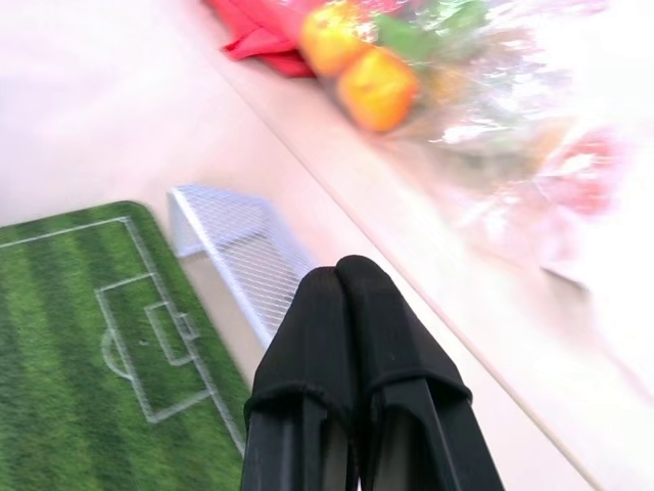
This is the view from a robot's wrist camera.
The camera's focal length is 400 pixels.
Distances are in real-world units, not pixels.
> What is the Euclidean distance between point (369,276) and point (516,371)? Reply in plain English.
The vector from point (369,276) to point (516,371) has a length of 0.223 m.
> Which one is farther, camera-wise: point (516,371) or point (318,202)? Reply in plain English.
Depth comparison of point (516,371) and point (318,202): the farther is point (318,202).
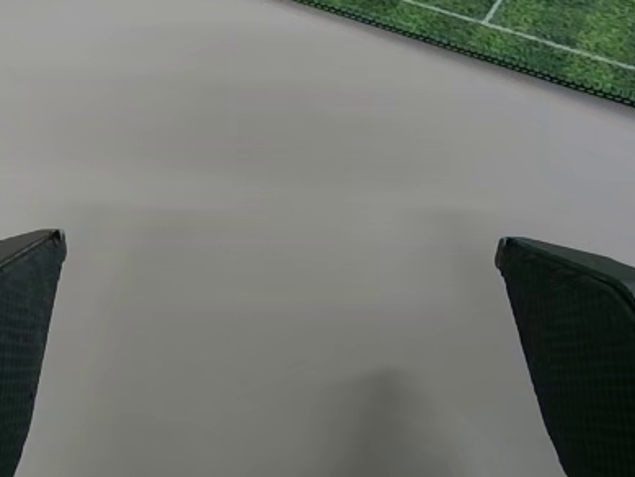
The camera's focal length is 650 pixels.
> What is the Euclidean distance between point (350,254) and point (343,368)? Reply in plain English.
The vector from point (350,254) to point (343,368) has a length of 0.026 m.
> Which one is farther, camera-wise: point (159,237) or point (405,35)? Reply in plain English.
Depth comparison of point (159,237) and point (405,35): the farther is point (405,35).
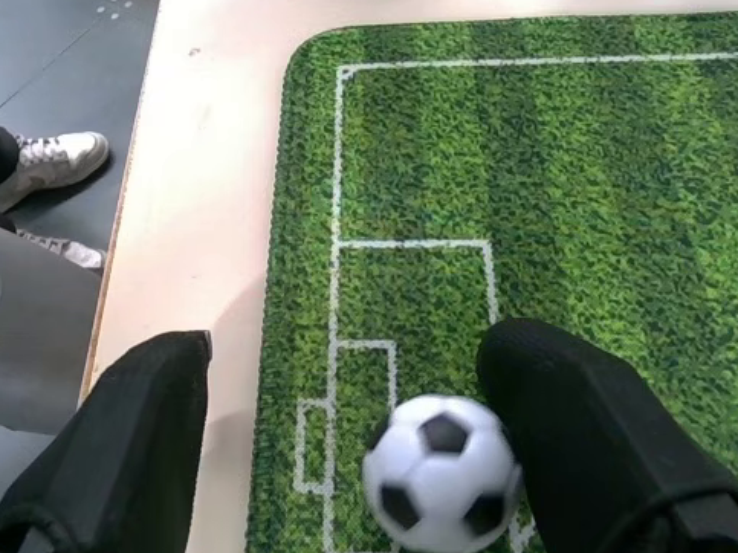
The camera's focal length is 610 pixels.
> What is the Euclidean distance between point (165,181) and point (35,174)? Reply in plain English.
The vector from point (165,181) to point (35,174) has a length of 0.953 m.
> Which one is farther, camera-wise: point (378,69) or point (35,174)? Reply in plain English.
Depth comparison of point (378,69) and point (35,174): the farther is point (35,174).
